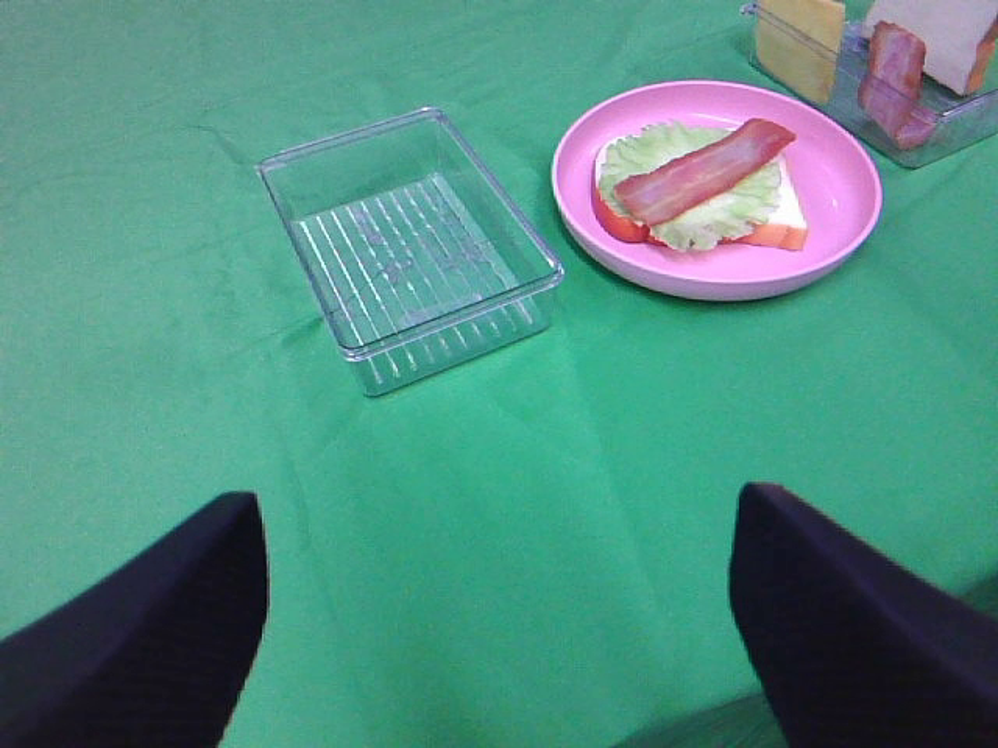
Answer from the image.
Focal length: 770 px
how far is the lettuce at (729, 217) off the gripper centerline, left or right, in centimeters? Right 15.4 centimeters.
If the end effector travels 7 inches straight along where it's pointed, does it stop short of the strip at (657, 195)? Yes.
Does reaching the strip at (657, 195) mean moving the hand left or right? Right.
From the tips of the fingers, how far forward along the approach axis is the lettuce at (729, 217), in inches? 15.1 inches.
